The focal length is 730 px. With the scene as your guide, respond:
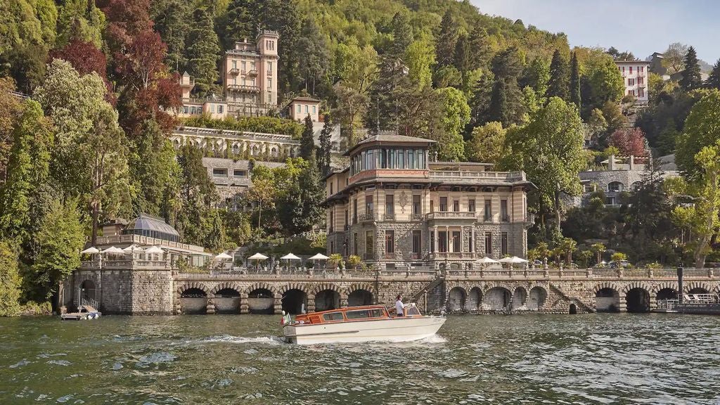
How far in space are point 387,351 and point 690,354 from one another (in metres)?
14.3

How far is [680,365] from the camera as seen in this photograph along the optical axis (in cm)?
3136

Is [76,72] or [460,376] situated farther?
[76,72]

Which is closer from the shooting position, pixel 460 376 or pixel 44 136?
pixel 460 376

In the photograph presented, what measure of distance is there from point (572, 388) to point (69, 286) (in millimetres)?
42218

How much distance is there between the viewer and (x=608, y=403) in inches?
948

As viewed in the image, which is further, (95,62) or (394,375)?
(95,62)

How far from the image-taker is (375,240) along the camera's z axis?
6625cm

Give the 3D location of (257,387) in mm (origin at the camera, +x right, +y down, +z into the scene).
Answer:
(-3670, 6622, 26188)

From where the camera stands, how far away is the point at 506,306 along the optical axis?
194 ft

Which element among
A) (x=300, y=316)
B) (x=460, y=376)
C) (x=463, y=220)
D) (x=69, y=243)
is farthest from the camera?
(x=463, y=220)

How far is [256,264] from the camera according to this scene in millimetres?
72062

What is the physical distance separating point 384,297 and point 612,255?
27.6m

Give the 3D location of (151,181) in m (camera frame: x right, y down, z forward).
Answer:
(-21.26, -2.12, 74.44)

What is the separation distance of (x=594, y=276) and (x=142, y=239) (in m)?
38.7

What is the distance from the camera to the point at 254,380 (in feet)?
89.6

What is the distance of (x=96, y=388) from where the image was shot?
83.7 ft

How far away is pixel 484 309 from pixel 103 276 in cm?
2977

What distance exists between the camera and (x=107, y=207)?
63.9 m

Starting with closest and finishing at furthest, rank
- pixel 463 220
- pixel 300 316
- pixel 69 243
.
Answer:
pixel 300 316
pixel 69 243
pixel 463 220

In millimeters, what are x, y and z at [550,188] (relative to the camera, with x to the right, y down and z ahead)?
(20291, -1538, 77875)

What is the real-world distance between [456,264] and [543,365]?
111 feet

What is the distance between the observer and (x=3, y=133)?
205 feet
